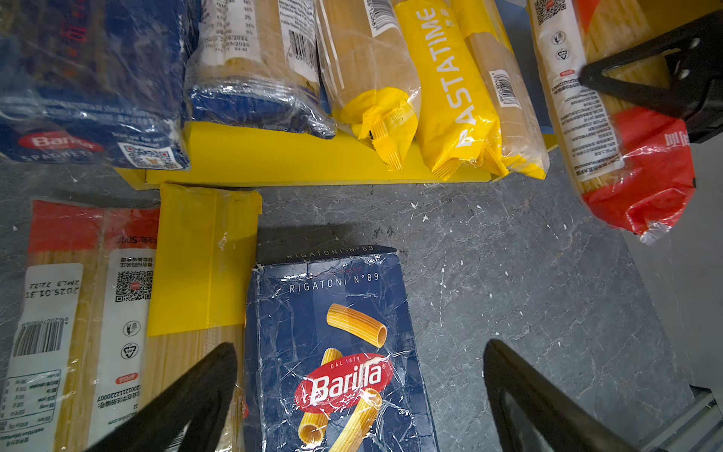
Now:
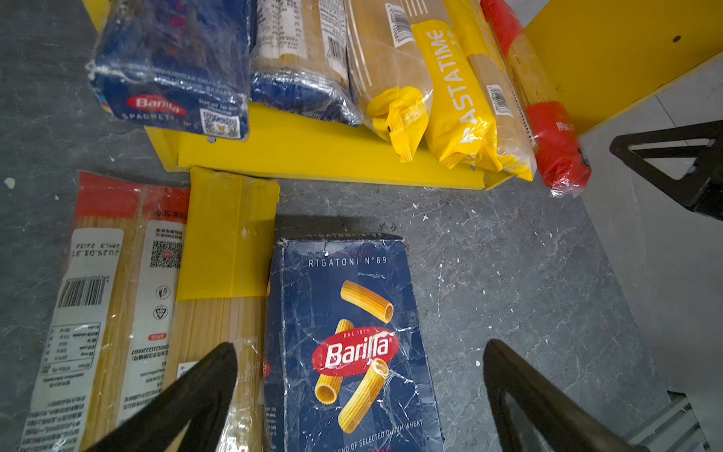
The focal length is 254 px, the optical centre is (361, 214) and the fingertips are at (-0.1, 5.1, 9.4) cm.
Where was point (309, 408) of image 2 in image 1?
out of view
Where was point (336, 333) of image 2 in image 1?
[321, 365]
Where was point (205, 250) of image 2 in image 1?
[176, 278]
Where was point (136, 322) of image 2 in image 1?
[101, 365]
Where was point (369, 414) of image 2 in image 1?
[360, 450]
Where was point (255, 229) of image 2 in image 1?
[234, 248]
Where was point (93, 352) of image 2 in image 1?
[53, 403]
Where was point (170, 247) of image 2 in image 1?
[139, 277]
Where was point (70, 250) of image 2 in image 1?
[24, 290]
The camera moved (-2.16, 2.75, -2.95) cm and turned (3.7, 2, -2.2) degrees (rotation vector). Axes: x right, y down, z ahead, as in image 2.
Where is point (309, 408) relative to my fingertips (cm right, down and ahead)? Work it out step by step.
In image 1: out of view, so can't triangulate
Depth by eye ≈ 20.1 cm
Right of the camera ≈ -4.1 cm
Down from the camera ≈ 14.4 cm
From the fingertips = (right, down, depth) − fingertips = (-4.1, 14.4, 20.1) − (-0.1, 5.1, 9.4) = (-4.0, 9.3, 10.7) cm
Would closing now pinch that exact spot? no
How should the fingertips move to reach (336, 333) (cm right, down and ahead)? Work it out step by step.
In image 1: (321, 365)
Lens distortion: small
Corrected for the turn = (321, 365) rotated by (-3.7, -2, 2.2) degrees = (304, 387)
Shift in y = 387 − 333 = 54 px
Pixels from centre = 387 − 214 = 173 px
Depth = (focal length × move down − pixels from centre × move ahead) / shift = (254 × 2.75 − 173 × (-2.95)) / 54 = (698.5 − (-510.35)) / 54 = 1208.85 / 54 = 22.4 cm
Right of the camera ≈ -2.2 cm
Down from the camera ≈ 9.8 cm
From the fingertips = (right, down, depth) − fingertips = (-2.2, 9.8, 22.4) − (-0.1, 5.1, 9.4) = (-2.1, 4.7, 13.0) cm
Would closing now pinch that exact spot? no
